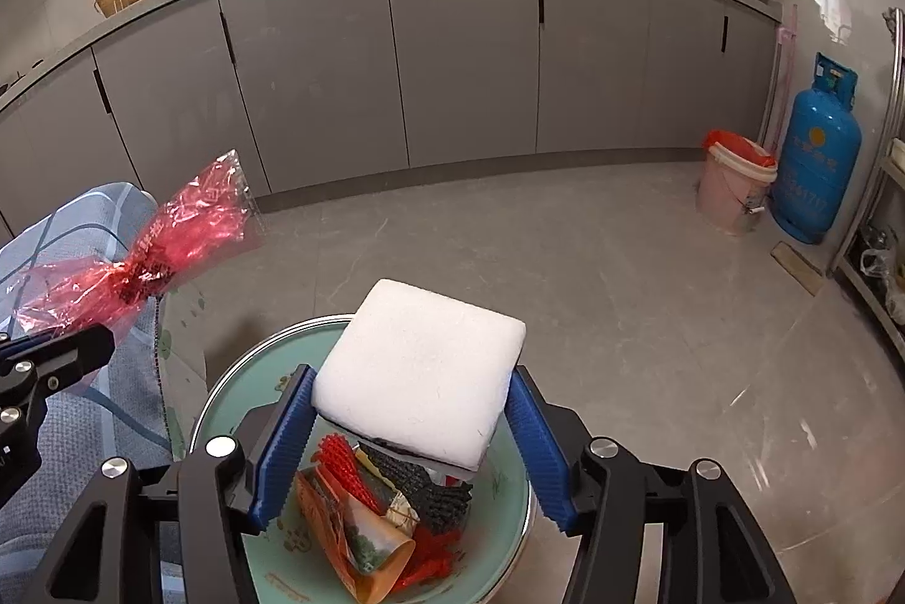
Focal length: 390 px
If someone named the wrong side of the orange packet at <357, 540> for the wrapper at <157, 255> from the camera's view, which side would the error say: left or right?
Right
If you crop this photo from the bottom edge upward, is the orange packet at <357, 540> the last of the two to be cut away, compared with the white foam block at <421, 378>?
No
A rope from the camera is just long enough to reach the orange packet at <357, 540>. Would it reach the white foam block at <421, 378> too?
Yes
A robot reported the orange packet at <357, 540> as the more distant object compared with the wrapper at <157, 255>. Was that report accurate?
Yes
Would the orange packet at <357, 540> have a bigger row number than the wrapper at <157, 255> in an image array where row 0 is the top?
Yes
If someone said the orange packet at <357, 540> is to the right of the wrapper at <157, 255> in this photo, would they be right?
Yes
